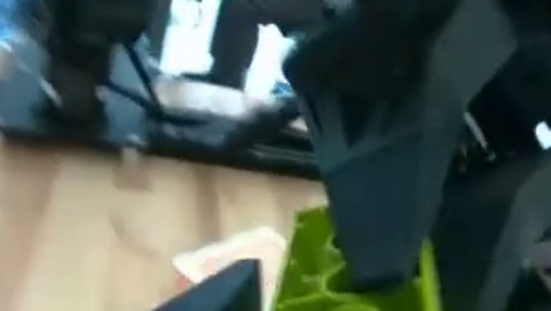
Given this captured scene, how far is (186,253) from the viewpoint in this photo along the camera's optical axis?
45.7 cm

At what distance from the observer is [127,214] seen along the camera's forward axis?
48.1 centimetres

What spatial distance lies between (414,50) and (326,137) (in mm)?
31

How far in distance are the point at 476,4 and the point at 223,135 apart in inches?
18.06

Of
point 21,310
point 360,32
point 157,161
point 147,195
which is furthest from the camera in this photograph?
point 157,161

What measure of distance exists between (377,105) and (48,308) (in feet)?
0.997

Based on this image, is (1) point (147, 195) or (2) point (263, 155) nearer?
(1) point (147, 195)

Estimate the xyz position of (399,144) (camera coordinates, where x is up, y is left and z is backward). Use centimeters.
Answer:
(0.2, -2.8, -13.1)

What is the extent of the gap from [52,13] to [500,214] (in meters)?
0.429

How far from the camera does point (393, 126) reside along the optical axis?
0.136 m

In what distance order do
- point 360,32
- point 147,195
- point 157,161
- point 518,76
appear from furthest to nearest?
point 157,161
point 147,195
point 518,76
point 360,32

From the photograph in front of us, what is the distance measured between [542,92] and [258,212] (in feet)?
1.220

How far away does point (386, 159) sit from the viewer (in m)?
0.131

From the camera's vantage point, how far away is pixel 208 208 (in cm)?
51.5

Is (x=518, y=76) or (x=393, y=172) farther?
(x=518, y=76)

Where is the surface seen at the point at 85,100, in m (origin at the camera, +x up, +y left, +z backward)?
(0.046, 0.158, -0.538)

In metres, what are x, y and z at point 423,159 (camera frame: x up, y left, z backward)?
(-0.001, -0.032, -0.124)

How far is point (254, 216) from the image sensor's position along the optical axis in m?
0.520

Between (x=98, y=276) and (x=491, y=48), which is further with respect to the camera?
(x=98, y=276)

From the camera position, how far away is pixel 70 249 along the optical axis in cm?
43.3

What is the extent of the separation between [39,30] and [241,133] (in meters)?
0.186

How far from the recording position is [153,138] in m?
0.557

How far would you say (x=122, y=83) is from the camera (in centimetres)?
58.0
